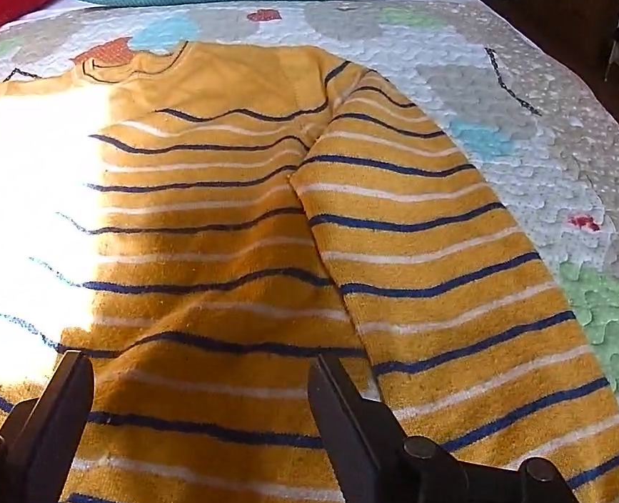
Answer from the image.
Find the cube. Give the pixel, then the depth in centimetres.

The camera can't see the cube from here.

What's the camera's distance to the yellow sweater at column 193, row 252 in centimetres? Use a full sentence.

By my estimate, the yellow sweater at column 193, row 252 is 23.4 cm from the camera.

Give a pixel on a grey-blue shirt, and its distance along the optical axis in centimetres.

I can't tell, because I don't see any grey-blue shirt.

